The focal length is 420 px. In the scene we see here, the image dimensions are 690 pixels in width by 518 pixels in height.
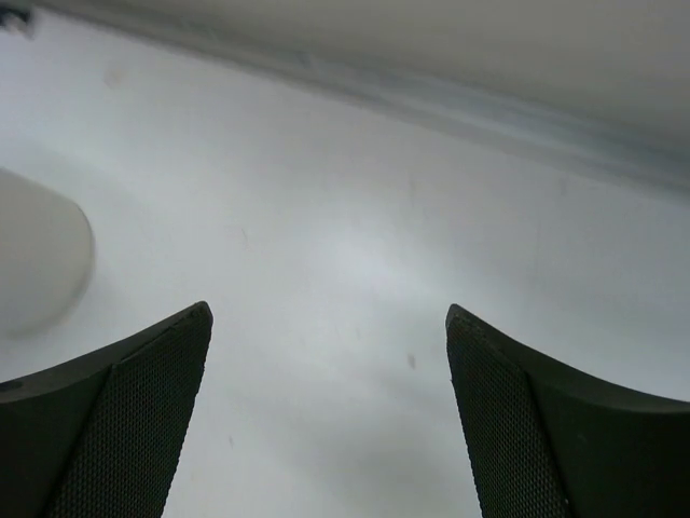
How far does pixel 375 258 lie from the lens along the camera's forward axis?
41.1 centimetres

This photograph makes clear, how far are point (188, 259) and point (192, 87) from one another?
0.206m

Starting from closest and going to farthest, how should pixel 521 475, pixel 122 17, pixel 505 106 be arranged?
pixel 521 475, pixel 505 106, pixel 122 17

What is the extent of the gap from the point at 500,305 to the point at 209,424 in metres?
0.301

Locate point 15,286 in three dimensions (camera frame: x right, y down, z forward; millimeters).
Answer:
(-292, 19, 369)

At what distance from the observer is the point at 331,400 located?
15.58 inches

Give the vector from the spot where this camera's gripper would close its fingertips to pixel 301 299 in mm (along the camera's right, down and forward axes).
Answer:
(-37, 17, 270)

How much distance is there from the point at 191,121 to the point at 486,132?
0.326 meters

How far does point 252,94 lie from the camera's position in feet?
1.553

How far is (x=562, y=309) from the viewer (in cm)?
37.0

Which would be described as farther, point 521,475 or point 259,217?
point 259,217

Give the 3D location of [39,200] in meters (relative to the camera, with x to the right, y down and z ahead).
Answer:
(-0.290, -0.062, 0.395)

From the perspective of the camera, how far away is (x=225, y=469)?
0.403 m

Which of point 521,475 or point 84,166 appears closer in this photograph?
point 521,475

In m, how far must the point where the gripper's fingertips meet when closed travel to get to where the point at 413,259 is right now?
0.265

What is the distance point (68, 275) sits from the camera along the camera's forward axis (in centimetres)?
42.3

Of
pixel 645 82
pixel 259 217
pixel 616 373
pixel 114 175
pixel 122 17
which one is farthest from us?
pixel 122 17

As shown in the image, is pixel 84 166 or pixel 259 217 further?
pixel 84 166

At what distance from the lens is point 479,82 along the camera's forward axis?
37.4cm

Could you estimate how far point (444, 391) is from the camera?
37.8cm

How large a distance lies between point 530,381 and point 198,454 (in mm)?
409

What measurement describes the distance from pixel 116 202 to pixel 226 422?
0.917 ft

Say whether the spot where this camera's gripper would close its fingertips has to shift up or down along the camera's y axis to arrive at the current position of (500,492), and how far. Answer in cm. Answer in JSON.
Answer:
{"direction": "down", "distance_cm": 3.5}

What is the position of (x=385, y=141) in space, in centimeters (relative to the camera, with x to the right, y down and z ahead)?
(4.1, -12.6, 43.1)

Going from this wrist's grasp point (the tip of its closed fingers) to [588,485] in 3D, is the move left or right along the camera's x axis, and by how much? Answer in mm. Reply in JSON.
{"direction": "right", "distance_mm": 43}

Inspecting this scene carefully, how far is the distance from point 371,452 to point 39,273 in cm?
34.7

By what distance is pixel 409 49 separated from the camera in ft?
1.227
